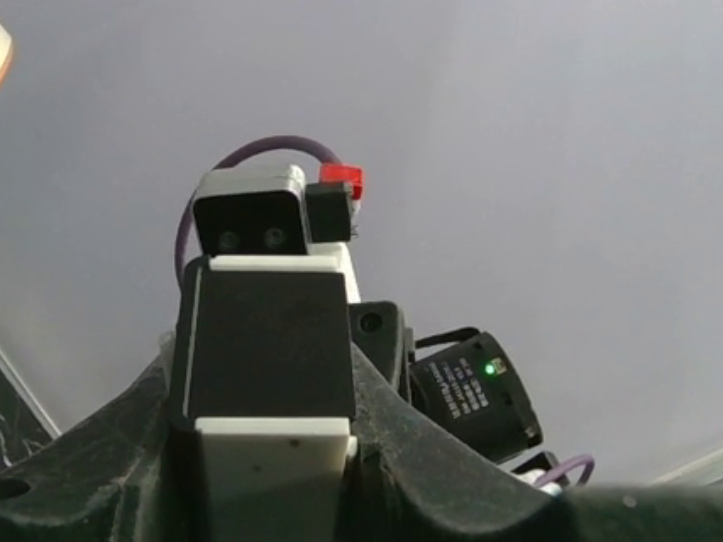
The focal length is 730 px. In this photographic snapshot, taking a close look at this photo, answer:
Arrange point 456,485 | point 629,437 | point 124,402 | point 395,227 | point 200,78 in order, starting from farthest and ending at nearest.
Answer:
point 629,437 → point 395,227 → point 200,78 → point 124,402 → point 456,485

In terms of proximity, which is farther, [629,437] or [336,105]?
[629,437]

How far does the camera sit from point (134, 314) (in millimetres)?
811

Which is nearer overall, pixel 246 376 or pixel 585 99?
pixel 246 376

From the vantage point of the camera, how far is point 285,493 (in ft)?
0.31

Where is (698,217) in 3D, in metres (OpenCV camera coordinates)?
(0.358, -0.058, 0.827)

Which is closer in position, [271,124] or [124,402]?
[124,402]

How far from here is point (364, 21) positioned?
729 millimetres

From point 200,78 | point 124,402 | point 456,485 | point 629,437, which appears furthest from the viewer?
point 629,437

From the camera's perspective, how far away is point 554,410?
0.89 m

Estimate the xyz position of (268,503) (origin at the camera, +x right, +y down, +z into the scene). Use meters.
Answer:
(-0.013, 0.031, 0.097)

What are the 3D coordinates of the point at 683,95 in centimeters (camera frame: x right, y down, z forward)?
(32.5, -17.9, 78.0)

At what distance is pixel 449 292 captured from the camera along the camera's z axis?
2.732ft

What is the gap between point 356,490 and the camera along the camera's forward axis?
0.291 feet

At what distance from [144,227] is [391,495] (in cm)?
74.9

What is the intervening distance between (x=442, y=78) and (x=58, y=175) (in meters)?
0.42

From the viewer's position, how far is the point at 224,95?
74.0 centimetres

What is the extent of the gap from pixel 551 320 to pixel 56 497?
0.82m

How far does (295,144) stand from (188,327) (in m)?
0.68

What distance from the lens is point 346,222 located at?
277 mm

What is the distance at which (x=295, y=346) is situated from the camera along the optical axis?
3.73 inches

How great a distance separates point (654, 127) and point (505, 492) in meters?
0.79

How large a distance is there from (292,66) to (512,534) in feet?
2.40
